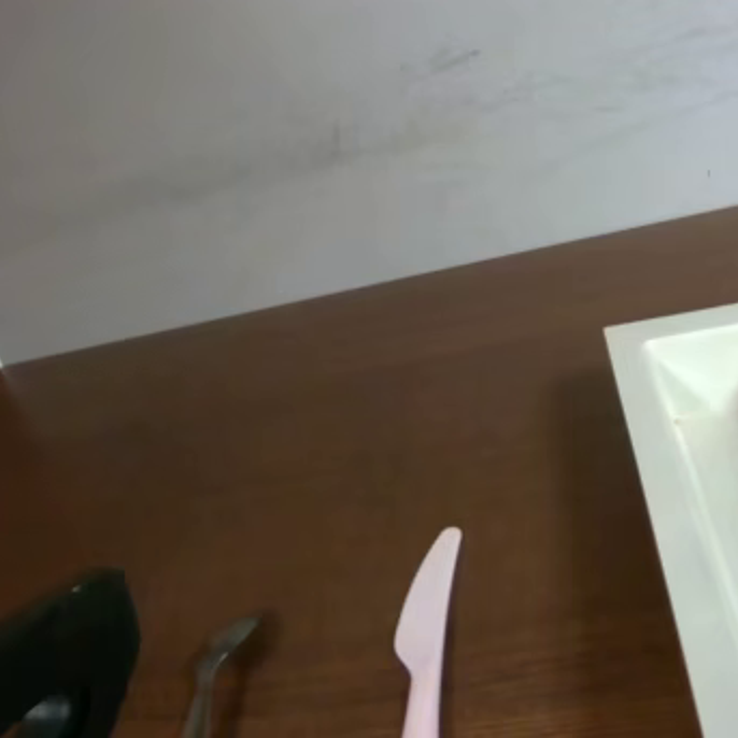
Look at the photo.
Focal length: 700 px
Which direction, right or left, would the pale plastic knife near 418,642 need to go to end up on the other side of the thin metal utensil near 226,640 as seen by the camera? Left
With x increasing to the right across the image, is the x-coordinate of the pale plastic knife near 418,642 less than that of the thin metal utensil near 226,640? No
